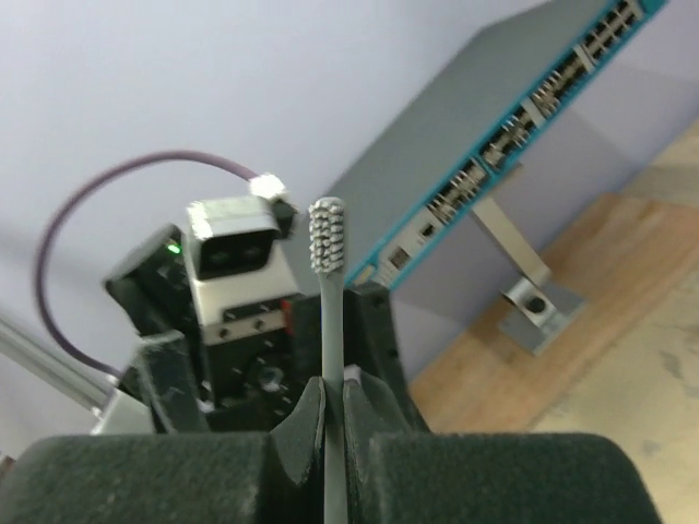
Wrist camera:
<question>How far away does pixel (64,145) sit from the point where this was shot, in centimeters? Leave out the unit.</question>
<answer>63.2</answer>
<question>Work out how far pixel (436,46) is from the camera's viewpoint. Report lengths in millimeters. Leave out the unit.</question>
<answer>678</answer>
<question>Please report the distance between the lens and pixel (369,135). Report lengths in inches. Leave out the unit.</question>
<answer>27.4</answer>
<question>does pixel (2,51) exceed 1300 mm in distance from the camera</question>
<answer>no</answer>
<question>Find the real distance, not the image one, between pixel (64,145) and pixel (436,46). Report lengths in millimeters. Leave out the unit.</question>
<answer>532</answer>
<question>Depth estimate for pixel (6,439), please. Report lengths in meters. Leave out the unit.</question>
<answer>0.859</answer>
